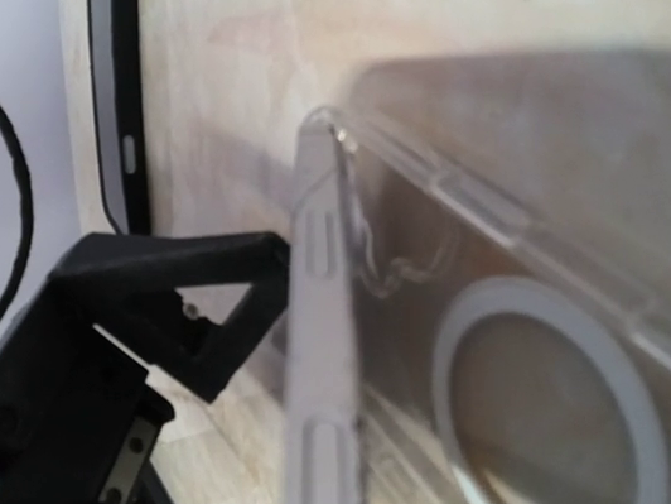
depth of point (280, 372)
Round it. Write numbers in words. Twenty-one centimetres.
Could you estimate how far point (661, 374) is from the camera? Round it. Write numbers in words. Eight centimetres.
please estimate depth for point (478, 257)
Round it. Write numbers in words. Eleven centimetres.
